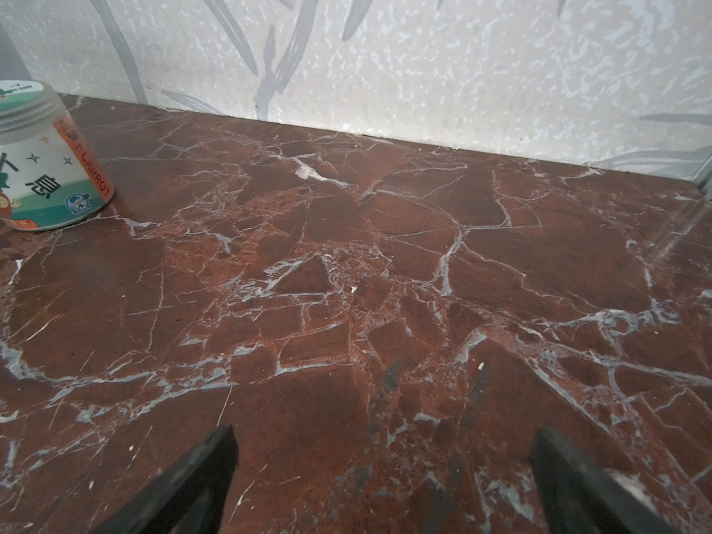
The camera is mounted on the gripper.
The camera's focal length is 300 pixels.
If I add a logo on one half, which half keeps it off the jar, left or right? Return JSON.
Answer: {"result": "right"}
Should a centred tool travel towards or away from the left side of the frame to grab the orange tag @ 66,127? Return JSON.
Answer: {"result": "towards"}
